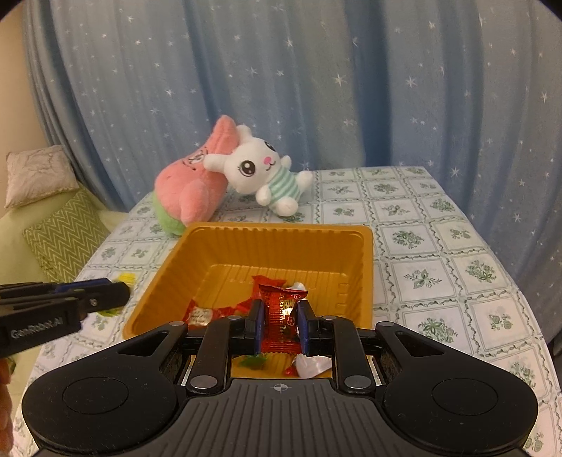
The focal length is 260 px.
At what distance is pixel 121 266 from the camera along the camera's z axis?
1.496 feet

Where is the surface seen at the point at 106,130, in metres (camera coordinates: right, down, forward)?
(-0.796, -0.516, 0.928)

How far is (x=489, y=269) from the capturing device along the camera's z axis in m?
0.30

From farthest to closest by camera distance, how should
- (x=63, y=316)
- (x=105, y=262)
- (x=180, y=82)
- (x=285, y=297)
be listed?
(x=180, y=82)
(x=105, y=262)
(x=285, y=297)
(x=63, y=316)

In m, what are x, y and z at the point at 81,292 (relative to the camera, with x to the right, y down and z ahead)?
(-0.112, 0.028, 0.115)

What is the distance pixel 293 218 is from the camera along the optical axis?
48.4 cm

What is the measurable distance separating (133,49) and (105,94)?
0.30 metres

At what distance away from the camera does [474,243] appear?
0.35 m

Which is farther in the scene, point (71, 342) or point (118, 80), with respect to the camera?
point (118, 80)

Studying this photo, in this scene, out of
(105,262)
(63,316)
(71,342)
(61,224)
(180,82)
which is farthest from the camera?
(61,224)

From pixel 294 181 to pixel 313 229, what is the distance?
0.596ft

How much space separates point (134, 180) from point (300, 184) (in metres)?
0.94

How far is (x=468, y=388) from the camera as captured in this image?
0.148 ft

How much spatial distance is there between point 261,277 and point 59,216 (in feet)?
3.71

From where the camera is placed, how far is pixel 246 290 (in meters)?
0.36

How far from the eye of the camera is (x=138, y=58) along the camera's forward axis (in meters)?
0.63

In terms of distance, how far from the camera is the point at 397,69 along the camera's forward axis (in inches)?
19.02

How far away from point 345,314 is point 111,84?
1.12m

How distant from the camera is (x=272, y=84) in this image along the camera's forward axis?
0.61 meters

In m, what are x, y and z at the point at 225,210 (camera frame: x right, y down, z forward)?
(-0.118, -0.070, 0.551)

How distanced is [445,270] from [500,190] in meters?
0.49

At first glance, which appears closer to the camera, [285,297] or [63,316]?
[63,316]

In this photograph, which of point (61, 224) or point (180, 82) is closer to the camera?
point (180, 82)
